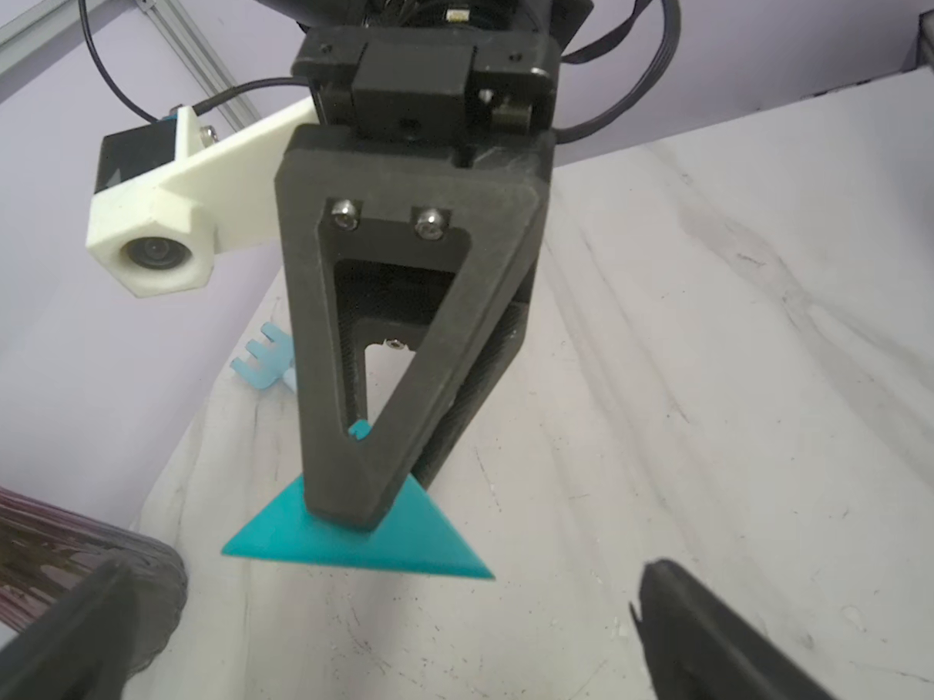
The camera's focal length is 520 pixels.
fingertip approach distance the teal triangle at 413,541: 1.1 centimetres
